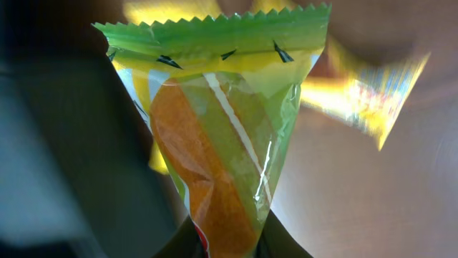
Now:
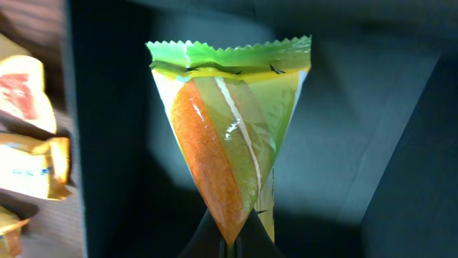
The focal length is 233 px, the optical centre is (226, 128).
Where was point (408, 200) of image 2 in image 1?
[120, 190]
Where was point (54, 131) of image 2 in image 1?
out of view
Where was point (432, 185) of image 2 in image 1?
[99, 175]
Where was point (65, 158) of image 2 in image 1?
out of view
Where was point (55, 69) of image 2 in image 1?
out of view
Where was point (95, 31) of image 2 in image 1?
out of view
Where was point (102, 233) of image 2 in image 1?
out of view
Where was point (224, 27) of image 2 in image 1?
out of view
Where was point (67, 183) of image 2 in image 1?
out of view
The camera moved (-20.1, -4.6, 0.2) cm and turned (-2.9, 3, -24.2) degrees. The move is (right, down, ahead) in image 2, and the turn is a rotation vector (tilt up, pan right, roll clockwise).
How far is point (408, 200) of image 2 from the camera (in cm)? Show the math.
In image 1: (120, 190)
Lens distortion: small
Corrected for the turn = (120, 190) rotated by (2.9, -3, 24.2) degrees = (92, 127)
Shift in x = 92 - 408 = -316 px
Pixels from centre = 92 - 226 = -134 px
Depth = (focal length * move right - pixels from centre * move ahead) / shift = (233 * (-20.1) - (-134) * 0.2) / (-316) = (-4683.3 - (-26.8)) / (-316) = -4656.5 / (-316) = 14.7 cm
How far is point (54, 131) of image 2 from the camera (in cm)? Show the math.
In image 1: out of view, so can't triangulate
Depth by eye: about 19.3 cm
